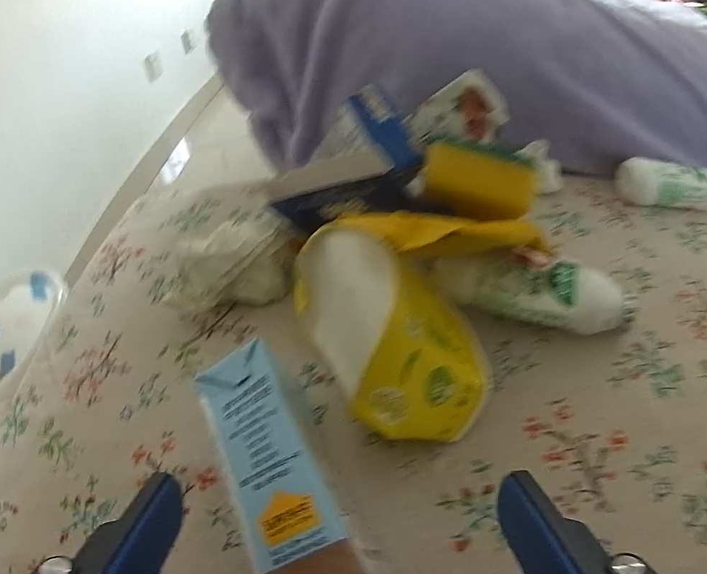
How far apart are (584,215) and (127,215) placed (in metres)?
0.401

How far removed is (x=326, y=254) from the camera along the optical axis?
205 mm

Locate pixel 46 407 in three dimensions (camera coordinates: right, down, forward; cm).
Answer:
(-20.2, 7.1, 23.1)

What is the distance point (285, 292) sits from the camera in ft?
0.891

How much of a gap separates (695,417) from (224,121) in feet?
5.262

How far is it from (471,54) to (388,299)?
249mm

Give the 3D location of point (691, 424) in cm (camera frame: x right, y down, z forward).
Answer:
(17.9, 6.3, 17.4)

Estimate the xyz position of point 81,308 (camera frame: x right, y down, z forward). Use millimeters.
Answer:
(-209, 9, 296)

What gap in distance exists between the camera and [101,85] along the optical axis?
94.4 cm

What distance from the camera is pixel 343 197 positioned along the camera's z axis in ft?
0.765

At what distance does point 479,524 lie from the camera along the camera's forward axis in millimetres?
160

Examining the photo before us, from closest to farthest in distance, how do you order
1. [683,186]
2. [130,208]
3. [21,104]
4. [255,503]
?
[255,503] → [683,186] → [130,208] → [21,104]

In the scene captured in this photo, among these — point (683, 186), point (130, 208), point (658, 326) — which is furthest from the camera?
point (130, 208)

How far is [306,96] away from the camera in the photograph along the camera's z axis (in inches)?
14.30

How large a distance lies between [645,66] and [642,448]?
339 mm

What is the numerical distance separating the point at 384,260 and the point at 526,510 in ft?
0.365

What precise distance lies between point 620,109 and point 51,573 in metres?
0.431

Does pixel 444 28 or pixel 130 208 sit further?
pixel 130 208

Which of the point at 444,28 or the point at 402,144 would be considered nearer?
the point at 402,144

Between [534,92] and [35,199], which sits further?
[35,199]

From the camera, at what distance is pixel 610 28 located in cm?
30.8

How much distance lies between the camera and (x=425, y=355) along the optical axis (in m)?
0.167

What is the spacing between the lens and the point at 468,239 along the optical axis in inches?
7.00
